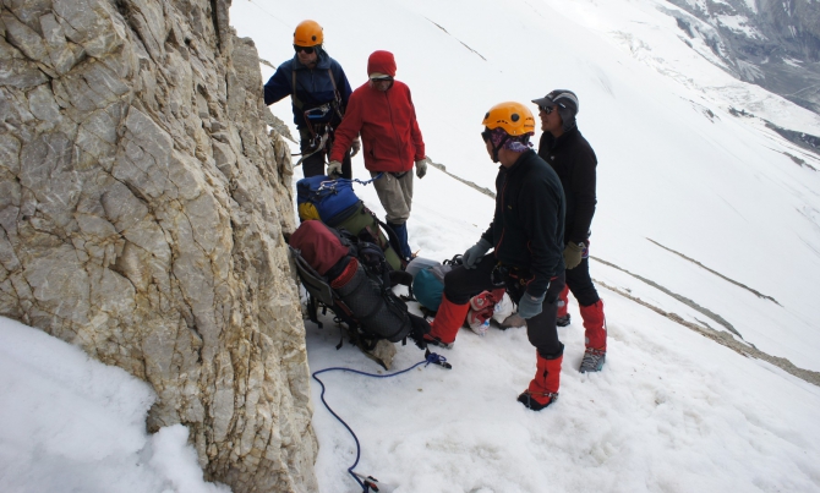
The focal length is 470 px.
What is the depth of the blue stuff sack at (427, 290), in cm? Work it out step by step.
Edge pixels: (430, 268), (430, 312)
Real size ≈ 39.2 cm
Size in pixels = 312 - 268 = 44 px
Distance = focal length · real size / size in pixels = 470 · 39.2 / 44 = 418.7 cm
